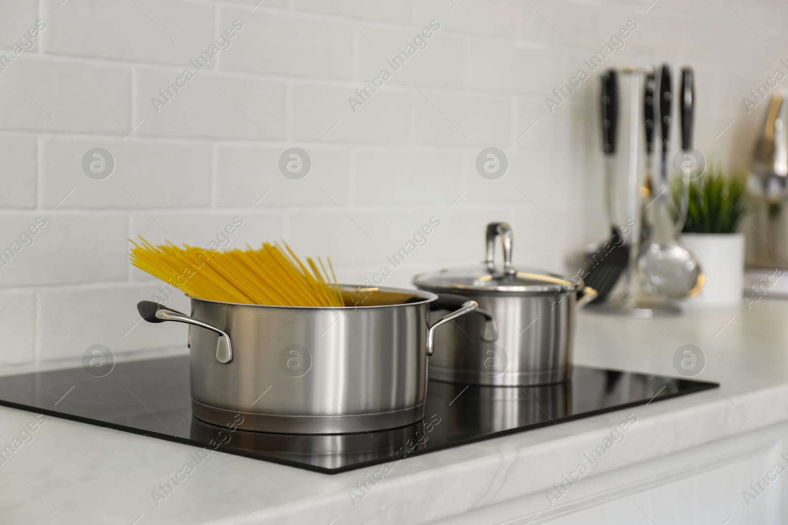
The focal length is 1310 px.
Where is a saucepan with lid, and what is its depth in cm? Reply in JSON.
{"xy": [515, 319], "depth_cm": 143.4}
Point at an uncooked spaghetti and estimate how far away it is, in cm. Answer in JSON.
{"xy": [240, 275], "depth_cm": 127.4}
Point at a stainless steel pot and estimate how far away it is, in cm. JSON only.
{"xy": [312, 362], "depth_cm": 122.1}
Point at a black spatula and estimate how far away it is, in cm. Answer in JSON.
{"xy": [616, 245], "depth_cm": 202.8}
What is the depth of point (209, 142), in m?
1.613
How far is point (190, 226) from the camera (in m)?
1.605
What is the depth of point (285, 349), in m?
1.221
